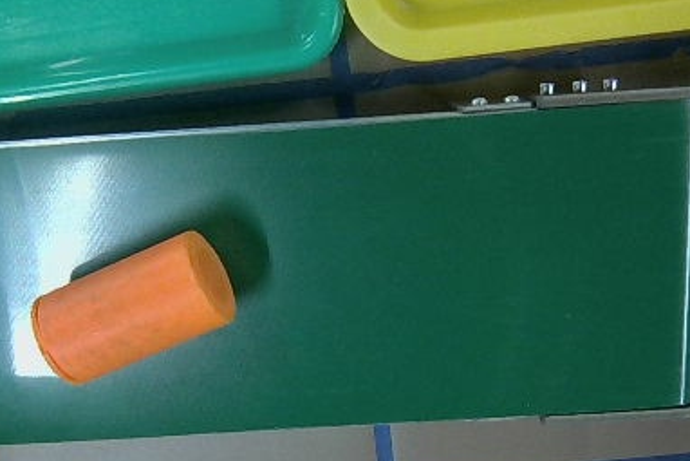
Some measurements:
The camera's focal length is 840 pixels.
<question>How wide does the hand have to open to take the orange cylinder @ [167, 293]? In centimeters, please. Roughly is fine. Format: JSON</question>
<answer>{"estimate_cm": 4}</answer>
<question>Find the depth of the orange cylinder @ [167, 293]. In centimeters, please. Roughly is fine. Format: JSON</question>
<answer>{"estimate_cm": 38}</answer>
